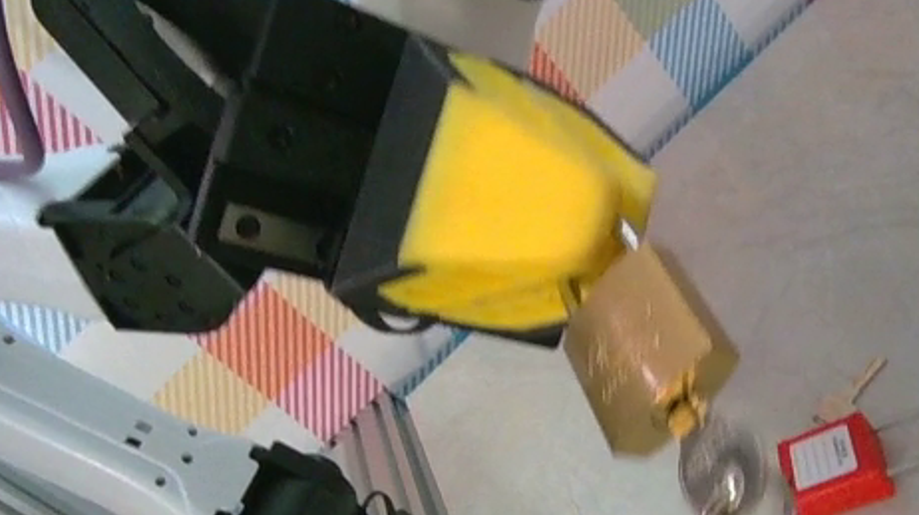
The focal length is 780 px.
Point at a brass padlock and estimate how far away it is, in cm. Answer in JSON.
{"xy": [651, 354], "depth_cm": 11.3}
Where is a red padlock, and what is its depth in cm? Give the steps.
Location: (836, 470)
Opposite edges: (863, 414), (890, 495)
Size in pixels = √((890 − 863)² + (495 − 414)²) = 85 px
Actual size ≈ 3.9 cm
Distance = focal length × actual size ÷ size in pixels = 780 × 3.9 ÷ 85 = 35.8 cm
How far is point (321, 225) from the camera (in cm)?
19.3
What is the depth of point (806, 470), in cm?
37.0
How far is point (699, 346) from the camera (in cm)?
10.8
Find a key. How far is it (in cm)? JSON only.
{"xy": [836, 406], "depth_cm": 41.1}
